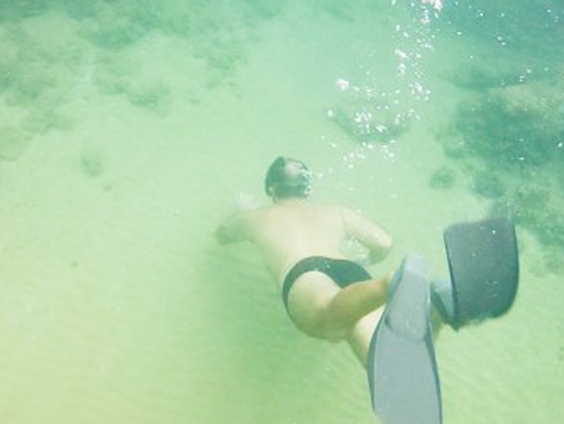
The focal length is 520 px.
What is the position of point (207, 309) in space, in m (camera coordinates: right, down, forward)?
(-0.85, 1.11, 5.90)

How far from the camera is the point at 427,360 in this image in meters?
3.32

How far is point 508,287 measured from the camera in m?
3.46

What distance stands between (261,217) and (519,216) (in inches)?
228

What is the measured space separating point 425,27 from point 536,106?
643cm

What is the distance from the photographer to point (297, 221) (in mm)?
5270

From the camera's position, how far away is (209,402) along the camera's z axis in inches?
196

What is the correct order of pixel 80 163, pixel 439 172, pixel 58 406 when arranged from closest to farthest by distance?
pixel 58 406, pixel 80 163, pixel 439 172

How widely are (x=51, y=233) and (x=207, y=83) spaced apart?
463 cm

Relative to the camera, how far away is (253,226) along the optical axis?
5616mm

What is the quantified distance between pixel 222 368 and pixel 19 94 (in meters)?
5.85

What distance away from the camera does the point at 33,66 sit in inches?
346

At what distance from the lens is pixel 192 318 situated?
18.9 ft

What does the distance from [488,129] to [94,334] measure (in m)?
9.25

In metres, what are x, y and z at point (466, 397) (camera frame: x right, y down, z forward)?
(2.09, 2.11, 5.94)

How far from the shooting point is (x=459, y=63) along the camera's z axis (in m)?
14.4

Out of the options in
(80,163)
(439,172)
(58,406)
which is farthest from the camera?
(439,172)

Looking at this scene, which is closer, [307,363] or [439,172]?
[307,363]

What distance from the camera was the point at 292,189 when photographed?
5.61m

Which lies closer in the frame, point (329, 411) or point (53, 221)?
point (329, 411)

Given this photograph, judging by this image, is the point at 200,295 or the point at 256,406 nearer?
the point at 256,406

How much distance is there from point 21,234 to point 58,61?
13.8ft

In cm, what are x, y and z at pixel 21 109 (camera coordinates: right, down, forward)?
(-410, -161, 807)
